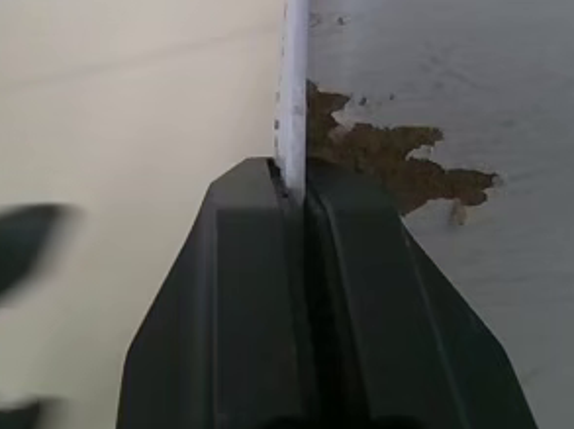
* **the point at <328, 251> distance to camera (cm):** 7.3
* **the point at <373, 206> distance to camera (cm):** 7.6
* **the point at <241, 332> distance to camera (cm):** 6.5
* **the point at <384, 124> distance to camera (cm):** 13.1
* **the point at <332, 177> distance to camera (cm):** 8.0
